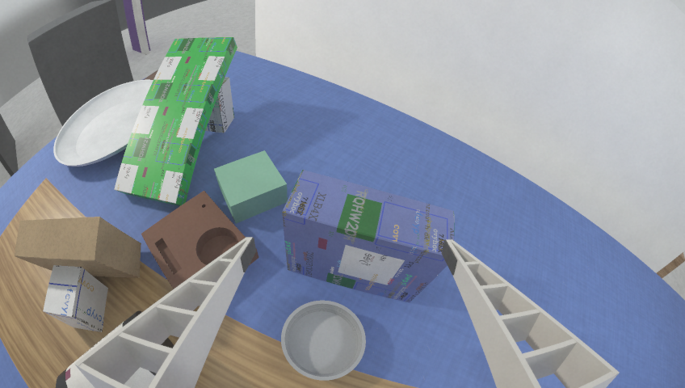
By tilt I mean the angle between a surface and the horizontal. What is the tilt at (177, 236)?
0°
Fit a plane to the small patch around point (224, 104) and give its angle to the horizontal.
90°
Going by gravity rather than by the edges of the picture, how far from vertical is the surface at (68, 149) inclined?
61°
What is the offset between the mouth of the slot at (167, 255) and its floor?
0.7 cm
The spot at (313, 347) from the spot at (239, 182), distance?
17.1 cm
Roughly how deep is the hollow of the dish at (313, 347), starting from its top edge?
1.3 cm
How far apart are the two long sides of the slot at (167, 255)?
1.0 cm
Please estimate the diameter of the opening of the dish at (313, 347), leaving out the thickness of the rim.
6.0 cm
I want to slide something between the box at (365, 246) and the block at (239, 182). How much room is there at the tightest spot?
4.3 cm
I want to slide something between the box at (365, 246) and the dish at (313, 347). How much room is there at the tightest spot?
2.2 cm
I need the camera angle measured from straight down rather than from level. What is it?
41°
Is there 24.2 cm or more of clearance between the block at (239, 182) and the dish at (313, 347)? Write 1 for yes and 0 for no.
0
